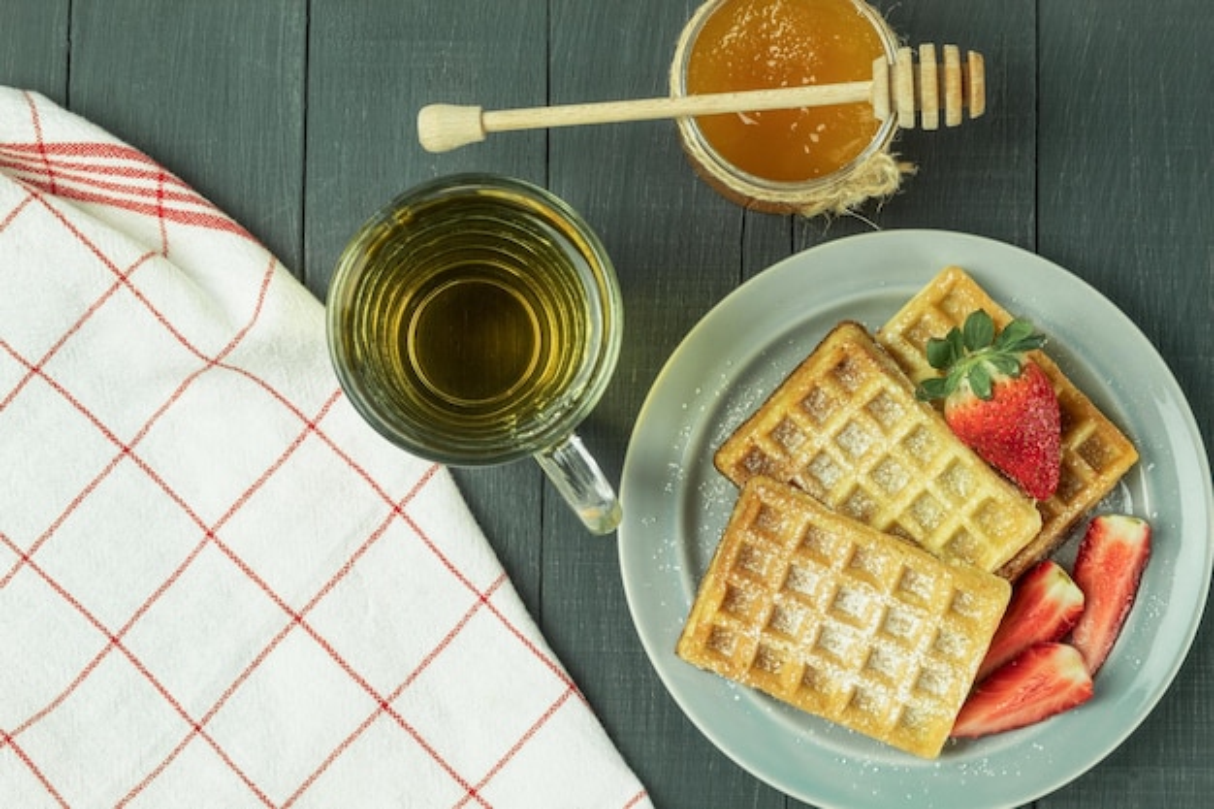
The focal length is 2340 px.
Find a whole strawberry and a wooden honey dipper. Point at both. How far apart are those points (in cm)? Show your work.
Whole strawberry: at (999, 400), depth ≈ 67.4 cm
Wooden honey dipper: at (883, 94), depth ≈ 65.8 cm
Difference across the image ≈ 9.3 cm
Depth difference = 67.4 - 65.8 = 1.6 cm
Total distance = √(difference across the image² + depth difference²) = √(9.3² + 1.6²) = 9.4 cm
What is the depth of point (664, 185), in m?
0.730
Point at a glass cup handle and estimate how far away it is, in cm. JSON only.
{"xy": [582, 484], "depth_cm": 65.8}
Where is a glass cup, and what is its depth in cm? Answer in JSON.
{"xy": [479, 330], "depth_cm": 69.1}
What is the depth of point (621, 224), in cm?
73.0
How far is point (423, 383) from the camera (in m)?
0.689
